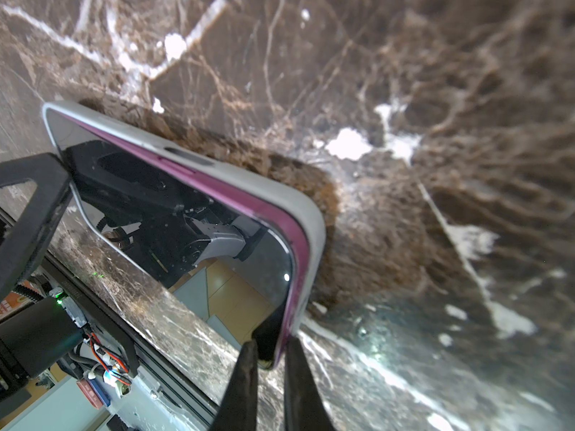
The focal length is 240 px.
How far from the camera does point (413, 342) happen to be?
7.9 cm

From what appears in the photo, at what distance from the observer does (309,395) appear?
6.5 centimetres

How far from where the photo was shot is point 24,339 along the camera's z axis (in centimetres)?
21.8

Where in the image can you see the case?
(263, 183)

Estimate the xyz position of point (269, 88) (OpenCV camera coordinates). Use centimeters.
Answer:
(-0.5, -3.3, 6.7)

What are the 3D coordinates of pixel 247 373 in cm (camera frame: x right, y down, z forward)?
(-1.2, 4.5, 7.3)

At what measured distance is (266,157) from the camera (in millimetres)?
76

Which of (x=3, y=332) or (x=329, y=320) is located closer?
(x=329, y=320)

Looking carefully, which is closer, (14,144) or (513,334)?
(513,334)

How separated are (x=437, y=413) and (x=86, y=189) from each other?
17.8 cm

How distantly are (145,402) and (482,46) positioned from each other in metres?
0.439

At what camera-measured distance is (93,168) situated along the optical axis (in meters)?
0.107

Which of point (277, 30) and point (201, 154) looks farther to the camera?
point (201, 154)

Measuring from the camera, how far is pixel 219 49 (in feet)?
0.227

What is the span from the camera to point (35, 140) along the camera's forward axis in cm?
15.8

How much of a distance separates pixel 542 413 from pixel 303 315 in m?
0.069

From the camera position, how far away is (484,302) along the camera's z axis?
0.065 metres

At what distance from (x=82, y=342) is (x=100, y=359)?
4.0 centimetres
